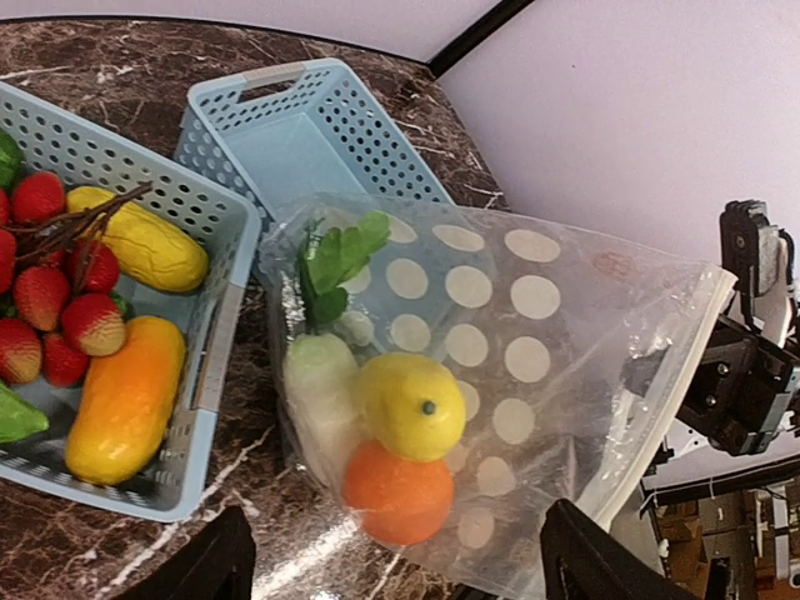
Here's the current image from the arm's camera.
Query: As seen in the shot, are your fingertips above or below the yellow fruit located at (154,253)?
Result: In the shot, the fingertips are below the yellow fruit located at (154,253).
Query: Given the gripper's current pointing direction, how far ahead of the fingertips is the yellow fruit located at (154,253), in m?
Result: 0.185 m ahead.
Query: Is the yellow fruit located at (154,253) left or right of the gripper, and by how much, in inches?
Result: About 6.3 in left, I think.
